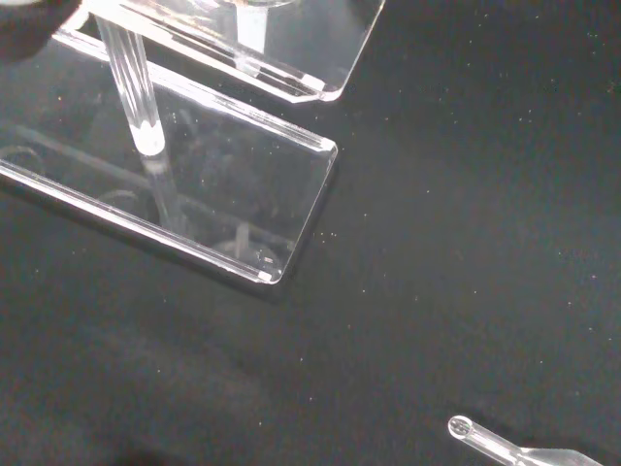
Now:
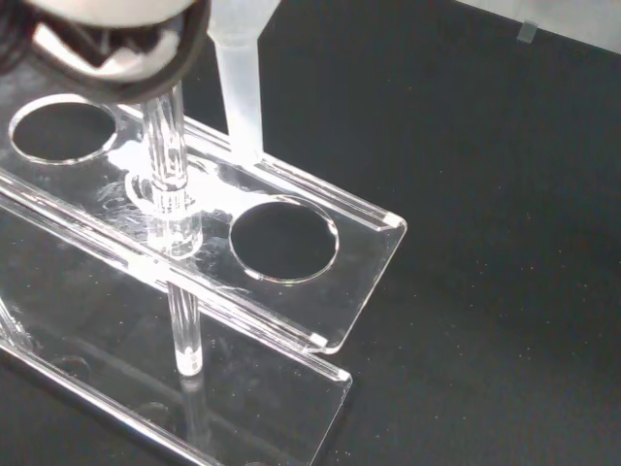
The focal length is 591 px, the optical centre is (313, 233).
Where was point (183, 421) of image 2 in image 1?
[154, 207]
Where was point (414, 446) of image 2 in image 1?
[407, 212]
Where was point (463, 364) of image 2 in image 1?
[458, 124]
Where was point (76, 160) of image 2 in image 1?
out of view
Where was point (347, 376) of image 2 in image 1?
[332, 145]
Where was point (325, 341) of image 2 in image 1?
[322, 84]
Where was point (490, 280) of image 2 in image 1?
[489, 25]
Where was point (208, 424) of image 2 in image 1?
[181, 207]
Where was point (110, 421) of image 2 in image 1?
[69, 211]
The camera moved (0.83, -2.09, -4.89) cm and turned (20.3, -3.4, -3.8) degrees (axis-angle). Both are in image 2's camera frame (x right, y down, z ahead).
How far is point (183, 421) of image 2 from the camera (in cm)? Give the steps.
Match in image 1: (154, 207)
Lens distortion: small
With the camera's turn undone = (154, 207) rotated by (-20.3, 3.4, 3.8) degrees = (180, 411)
Shift in y = 411 - 421 = -10 px
Pixels from centre = 411 - 233 = 178 px
Depth = (focal length × move down - pixels from centre × move ahead) / shift = (591 × (-2.09) - 178 × (-4.89)) / (-10) = (-1235.19 - (-870.42)) / (-10) = -364.77 / (-10) = 36.5 cm
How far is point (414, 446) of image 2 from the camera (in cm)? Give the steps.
Match in image 1: (407, 212)
Lens distortion: small
With the camera's turn undone = (407, 212) rotated by (-20.3, 3.4, 3.8) degrees = (444, 437)
Shift in x = 444 - 414 = 30 px
Pixels from centre = 444 - 313 = 131 px
Depth = (focal length × move right - pixels from centre × move ahead) / shift = (591 × 0.83 - 131 × (-4.89)) / 30 = (490.53 - (-640.59)) / 30 = 1131.12 / 30 = 37.7 cm
